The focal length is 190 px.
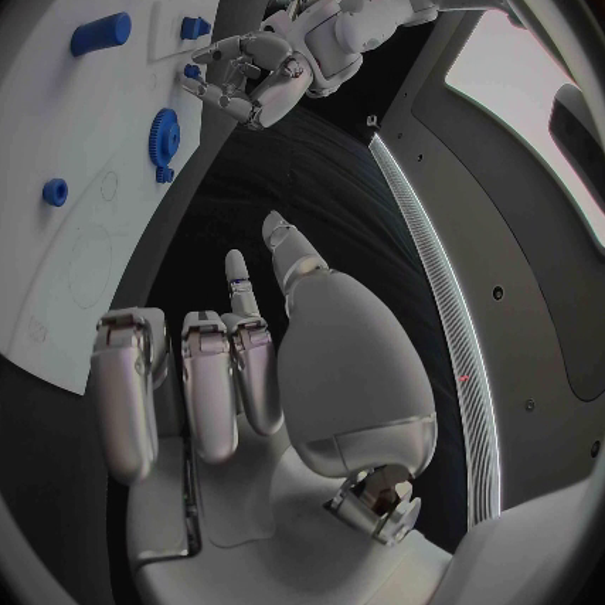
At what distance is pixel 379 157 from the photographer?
7.712ft

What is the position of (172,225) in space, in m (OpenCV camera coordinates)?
(-0.268, -0.126, 0.321)

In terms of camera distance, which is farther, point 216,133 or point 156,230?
point 216,133

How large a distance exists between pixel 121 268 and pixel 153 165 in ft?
0.368

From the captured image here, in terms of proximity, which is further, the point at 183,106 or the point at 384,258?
the point at 384,258

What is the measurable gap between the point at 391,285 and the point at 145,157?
1.363 m

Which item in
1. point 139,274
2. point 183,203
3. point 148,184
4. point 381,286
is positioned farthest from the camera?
point 381,286

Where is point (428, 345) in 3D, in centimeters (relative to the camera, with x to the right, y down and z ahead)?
(92.5, 25.5, 121.9)

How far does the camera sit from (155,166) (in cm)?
17.2

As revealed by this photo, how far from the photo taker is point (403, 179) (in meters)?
1.964

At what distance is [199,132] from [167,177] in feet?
0.537

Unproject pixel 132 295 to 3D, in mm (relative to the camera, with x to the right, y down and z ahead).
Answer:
(-253, -6, 213)

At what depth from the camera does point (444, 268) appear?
1.487m

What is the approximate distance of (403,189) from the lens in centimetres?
197.0

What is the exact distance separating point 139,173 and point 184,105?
124 millimetres

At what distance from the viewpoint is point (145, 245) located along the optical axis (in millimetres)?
224

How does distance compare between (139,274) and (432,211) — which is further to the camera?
(432,211)

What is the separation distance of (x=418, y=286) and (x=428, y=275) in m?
0.305

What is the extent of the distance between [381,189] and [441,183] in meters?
0.701

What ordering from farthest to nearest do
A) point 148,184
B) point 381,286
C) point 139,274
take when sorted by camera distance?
point 381,286, point 139,274, point 148,184

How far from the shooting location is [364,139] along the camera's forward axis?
2.480m

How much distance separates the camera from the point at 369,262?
3.956 ft

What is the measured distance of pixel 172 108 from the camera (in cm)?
15.7
